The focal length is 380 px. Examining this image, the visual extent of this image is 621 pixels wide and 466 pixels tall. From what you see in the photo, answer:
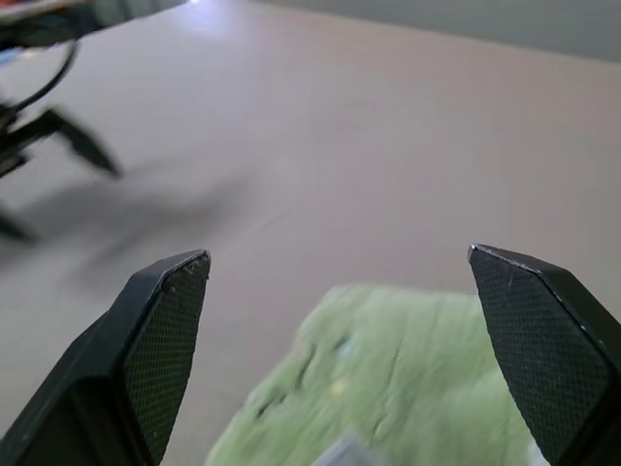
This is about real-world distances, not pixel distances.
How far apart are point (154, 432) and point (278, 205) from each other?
266 millimetres

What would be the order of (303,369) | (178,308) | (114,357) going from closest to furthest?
(114,357) < (178,308) < (303,369)

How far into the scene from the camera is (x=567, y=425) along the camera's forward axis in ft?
0.21

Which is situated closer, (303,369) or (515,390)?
(515,390)

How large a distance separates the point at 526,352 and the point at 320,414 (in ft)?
0.48

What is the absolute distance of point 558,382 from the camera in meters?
0.07

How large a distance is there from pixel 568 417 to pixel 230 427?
173 millimetres

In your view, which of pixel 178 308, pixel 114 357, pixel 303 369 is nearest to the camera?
pixel 114 357

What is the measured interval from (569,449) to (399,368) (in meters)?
0.16

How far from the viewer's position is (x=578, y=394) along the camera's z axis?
63 mm

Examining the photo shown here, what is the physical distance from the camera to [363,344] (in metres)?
0.23

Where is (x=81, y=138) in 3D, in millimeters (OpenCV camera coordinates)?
(-184, -76, 313)

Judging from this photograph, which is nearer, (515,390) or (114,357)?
(114,357)

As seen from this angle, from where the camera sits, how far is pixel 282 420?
0.654ft

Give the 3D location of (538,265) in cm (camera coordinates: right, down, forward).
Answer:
(4.8, 0.7, 7.8)

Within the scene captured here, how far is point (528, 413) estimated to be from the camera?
0.08 meters

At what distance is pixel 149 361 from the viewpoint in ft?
0.22

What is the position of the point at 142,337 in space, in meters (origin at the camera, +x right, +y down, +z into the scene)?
(-0.027, 0.017, 0.063)

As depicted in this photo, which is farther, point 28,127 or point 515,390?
point 28,127

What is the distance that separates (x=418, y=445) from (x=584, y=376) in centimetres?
14.9

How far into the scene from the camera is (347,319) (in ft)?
0.80

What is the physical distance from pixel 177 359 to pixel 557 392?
0.07 meters

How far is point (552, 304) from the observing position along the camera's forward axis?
0.227 feet
